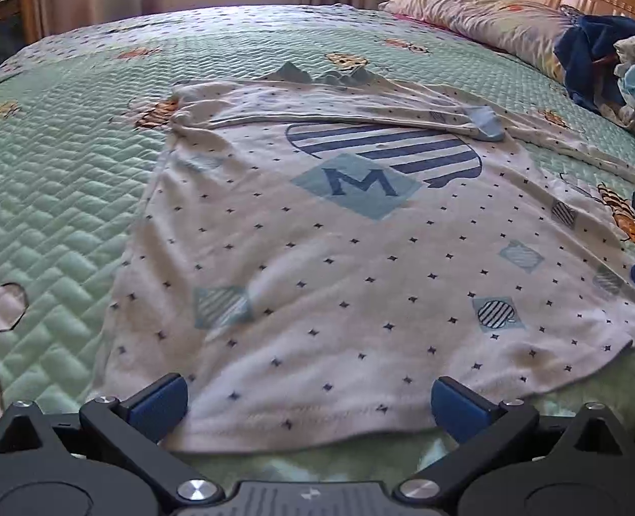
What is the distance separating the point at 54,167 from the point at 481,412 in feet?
1.154

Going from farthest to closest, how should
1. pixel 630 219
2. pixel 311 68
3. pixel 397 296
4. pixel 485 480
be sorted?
1. pixel 311 68
2. pixel 630 219
3. pixel 397 296
4. pixel 485 480

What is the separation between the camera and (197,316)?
0.167m

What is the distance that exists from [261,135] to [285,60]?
0.315 metres

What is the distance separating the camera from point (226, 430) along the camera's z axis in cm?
12.8

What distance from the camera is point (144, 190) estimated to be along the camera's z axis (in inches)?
9.18

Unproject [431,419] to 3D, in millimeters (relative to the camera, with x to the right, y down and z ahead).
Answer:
(47, 65, 140)

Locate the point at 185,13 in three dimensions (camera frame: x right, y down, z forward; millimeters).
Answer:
(-487, -942, 1159)

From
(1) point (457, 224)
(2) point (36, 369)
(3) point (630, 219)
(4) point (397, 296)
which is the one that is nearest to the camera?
(2) point (36, 369)

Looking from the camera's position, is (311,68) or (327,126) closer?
(327,126)

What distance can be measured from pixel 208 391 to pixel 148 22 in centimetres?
136.8

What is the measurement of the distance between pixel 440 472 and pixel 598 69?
108.4 centimetres

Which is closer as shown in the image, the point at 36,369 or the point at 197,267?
the point at 36,369

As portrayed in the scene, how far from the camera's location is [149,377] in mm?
140

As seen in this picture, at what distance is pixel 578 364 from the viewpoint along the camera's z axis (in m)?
0.164

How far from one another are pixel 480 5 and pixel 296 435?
154.7 cm

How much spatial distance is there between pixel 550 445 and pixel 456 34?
1520mm

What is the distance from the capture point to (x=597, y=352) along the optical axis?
6.65 inches

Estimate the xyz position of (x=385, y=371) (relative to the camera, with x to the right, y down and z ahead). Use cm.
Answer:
(3.0, 4.8, 15.6)

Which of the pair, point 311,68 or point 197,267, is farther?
point 311,68

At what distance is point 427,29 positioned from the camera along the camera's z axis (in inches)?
46.16

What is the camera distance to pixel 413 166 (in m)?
0.288

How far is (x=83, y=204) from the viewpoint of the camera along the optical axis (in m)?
0.228
